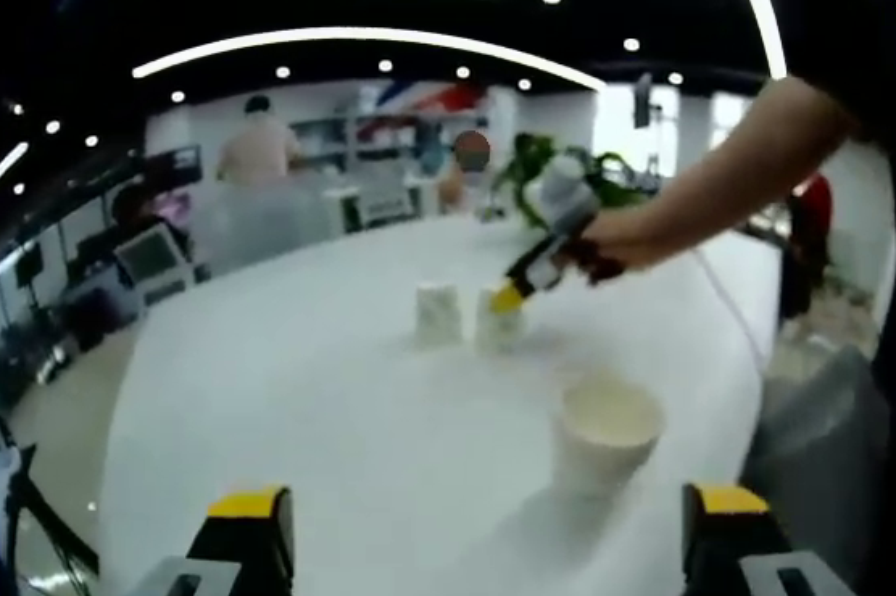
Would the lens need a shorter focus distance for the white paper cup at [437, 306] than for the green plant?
Yes.
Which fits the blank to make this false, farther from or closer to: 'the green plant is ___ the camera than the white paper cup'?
Closer to.
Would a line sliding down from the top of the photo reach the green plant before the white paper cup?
Yes.
